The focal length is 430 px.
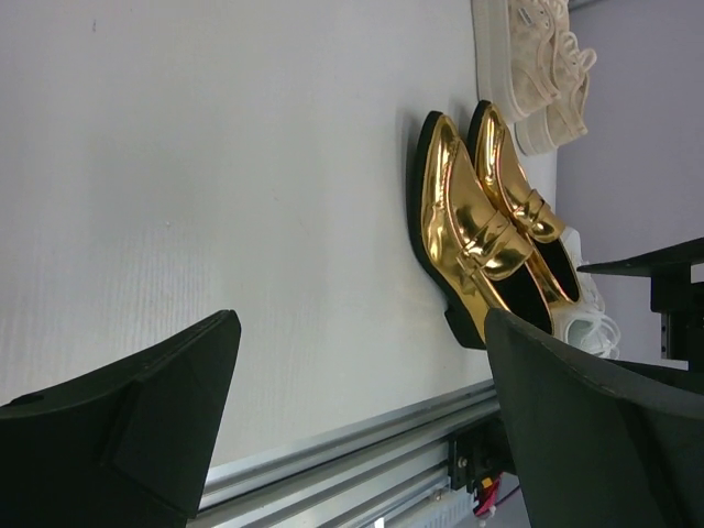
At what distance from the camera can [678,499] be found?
0.201ft

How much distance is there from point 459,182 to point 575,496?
15.08 inches

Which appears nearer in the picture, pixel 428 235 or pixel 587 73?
pixel 428 235

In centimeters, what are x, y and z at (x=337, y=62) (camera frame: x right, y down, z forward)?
(-1.8, -17.8, 37.5)

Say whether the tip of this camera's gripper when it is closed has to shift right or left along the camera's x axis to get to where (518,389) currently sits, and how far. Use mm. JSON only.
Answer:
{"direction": "right", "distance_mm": 43}

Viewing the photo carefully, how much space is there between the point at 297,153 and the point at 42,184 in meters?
0.18

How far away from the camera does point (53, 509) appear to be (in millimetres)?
66

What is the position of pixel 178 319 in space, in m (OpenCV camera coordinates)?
(-0.117, 0.036, 0.279)

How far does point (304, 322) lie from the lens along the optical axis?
356 mm

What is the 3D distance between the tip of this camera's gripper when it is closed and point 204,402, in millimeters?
57

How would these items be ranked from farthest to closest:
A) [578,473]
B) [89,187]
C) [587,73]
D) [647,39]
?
1. [647,39]
2. [587,73]
3. [89,187]
4. [578,473]

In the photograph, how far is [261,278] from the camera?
12.78 inches

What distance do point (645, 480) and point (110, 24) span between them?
31.1 cm

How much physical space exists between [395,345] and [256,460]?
179 millimetres

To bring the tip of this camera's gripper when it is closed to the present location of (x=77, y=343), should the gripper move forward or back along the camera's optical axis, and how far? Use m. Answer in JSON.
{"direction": "forward", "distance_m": 0.088}

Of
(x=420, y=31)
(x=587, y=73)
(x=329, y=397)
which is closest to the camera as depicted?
(x=329, y=397)

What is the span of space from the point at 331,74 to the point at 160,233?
0.20 meters

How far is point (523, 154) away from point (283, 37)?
0.46 meters

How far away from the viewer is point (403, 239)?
45.1 centimetres

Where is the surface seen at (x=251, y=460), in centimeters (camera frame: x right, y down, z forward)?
(-8.1, 14.8, 32.4)

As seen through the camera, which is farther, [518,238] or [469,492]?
[469,492]

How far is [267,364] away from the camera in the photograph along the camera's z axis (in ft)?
1.09

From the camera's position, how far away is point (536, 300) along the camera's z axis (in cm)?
49.8

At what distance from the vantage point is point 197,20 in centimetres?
28.2

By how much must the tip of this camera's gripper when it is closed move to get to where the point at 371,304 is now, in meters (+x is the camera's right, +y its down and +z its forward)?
(0.012, 0.019, 0.267)

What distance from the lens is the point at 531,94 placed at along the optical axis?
1.738 feet
